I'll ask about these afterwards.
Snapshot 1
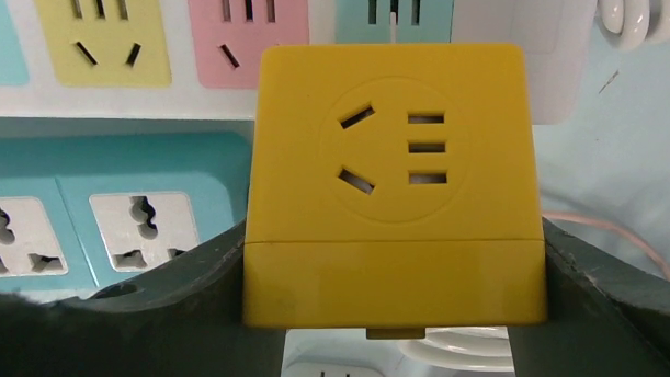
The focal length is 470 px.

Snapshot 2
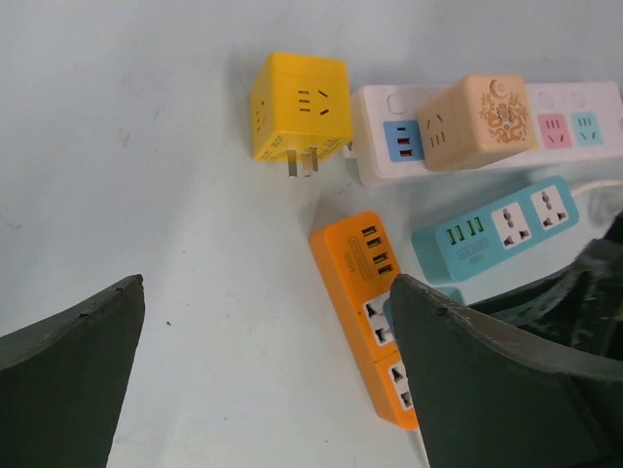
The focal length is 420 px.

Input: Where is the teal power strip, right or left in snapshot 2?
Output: right
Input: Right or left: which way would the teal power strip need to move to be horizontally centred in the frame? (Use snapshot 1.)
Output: right
